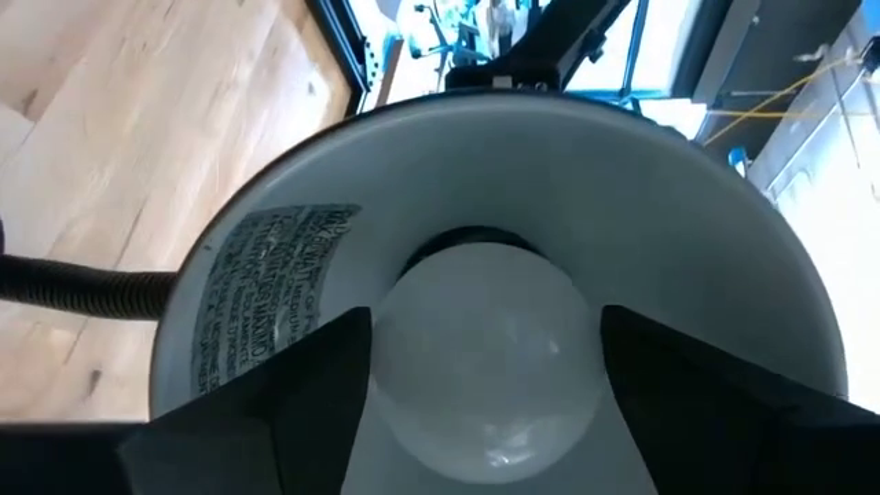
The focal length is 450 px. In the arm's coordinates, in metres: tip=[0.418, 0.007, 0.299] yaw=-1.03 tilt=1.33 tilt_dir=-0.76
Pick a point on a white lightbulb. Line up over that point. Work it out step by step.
White lightbulb: pixel (490, 343)
Where the gripper would land: (491, 327)
Gap right in the image ≈ -0.004 m
Gap up in the image ≈ -0.002 m
Image right, in the arm's axes = (cos(yaw), sin(yaw)) = (cos(-1.03), sin(-1.03)) = (0.515, -0.857)
Image up, in the arm's axes = (-sin(yaw), cos(yaw)) = (0.857, 0.515)
Move = gap right * image right + gap up * image up = -0.004 * (0.515, -0.857) + (-0.002) * (0.857, 0.515) = (-0.004, 0.002) m
Goal = tip + move = (0.418, 0.007) + (-0.004, 0.002) = (0.414, 0.009) m
Length of the move = sqrt((-0.004)^2 + 0.002^2) = 0.004 m
Lined up already (within 0.02 m)? 0.004 < 0.02, so yes
